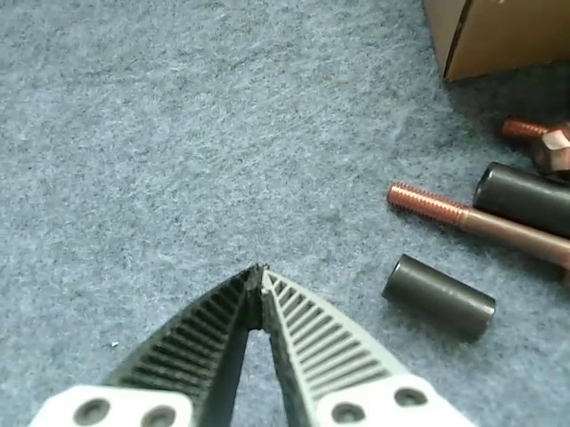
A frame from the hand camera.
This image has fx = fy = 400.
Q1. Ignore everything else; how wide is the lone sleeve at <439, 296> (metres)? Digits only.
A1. 0.015

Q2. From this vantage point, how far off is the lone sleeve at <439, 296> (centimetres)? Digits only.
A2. 13.7

